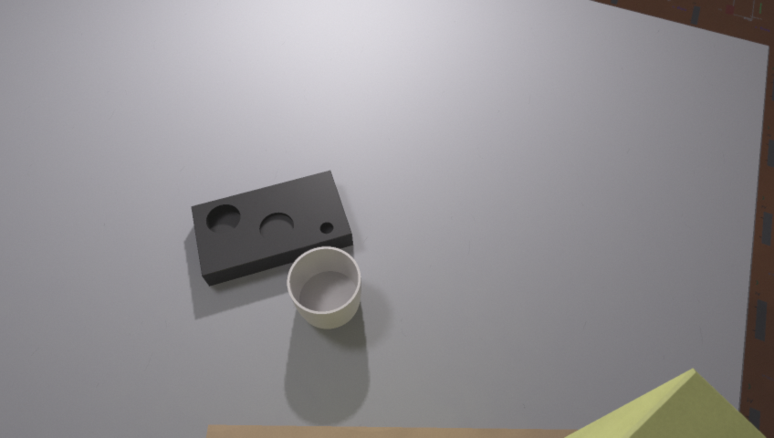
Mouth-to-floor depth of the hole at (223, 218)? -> 1 cm
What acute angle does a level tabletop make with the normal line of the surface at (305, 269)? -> 3°
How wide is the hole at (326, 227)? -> 1 cm
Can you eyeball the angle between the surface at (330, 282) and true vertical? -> 90°
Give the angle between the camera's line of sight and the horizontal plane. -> 59°
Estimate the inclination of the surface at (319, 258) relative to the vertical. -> 2°
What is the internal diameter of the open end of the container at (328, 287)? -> 5 cm
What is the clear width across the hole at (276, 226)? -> 3 cm
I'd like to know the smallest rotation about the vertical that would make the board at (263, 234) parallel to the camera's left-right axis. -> 18°
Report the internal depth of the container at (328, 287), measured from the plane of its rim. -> 3 cm
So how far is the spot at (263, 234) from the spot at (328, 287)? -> 7 cm
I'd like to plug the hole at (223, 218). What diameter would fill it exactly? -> 3 cm
